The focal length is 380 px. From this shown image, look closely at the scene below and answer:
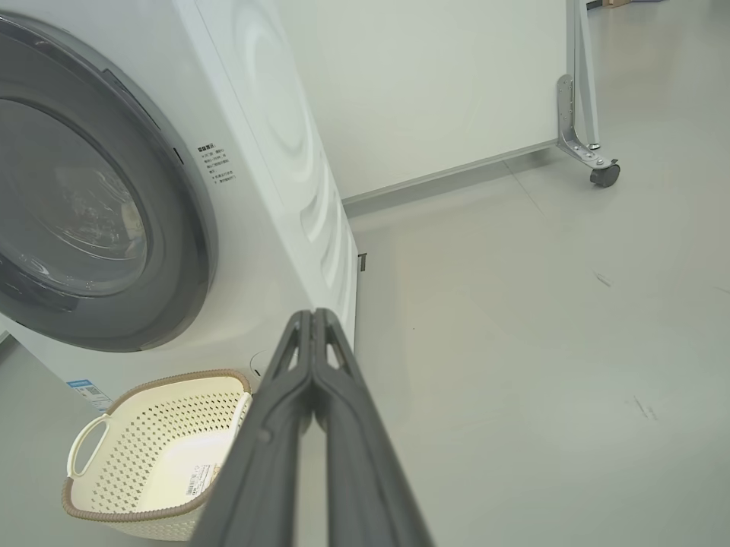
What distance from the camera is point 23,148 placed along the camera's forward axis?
0.439 metres

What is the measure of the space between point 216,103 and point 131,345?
397mm

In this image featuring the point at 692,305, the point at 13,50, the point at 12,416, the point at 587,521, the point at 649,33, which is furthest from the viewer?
the point at 649,33

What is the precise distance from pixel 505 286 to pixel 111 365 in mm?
766

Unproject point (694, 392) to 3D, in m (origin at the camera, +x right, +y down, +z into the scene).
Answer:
(0.423, 0.153, 0.525)

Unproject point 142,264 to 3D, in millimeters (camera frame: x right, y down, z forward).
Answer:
(-325, -14, 517)

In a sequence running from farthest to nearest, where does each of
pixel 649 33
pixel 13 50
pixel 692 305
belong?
pixel 649 33 > pixel 692 305 > pixel 13 50

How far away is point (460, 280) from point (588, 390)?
1.044 feet

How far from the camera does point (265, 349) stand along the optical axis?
60.0 centimetres

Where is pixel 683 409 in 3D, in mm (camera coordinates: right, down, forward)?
(400, 171, 512)

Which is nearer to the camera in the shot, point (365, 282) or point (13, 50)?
point (13, 50)

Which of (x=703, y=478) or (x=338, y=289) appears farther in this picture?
(x=338, y=289)

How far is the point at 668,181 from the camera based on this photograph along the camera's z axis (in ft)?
2.945

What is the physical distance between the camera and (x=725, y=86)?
3.871ft

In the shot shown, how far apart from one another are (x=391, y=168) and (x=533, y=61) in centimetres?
41.6

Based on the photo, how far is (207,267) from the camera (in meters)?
0.456

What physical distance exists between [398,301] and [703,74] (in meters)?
1.322

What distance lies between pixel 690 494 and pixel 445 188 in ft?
2.949

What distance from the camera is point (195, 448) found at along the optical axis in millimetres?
646

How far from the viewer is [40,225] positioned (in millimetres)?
535

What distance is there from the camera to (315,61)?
0.906 metres

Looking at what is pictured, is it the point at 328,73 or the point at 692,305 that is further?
the point at 328,73

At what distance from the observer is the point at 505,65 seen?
0.953 m
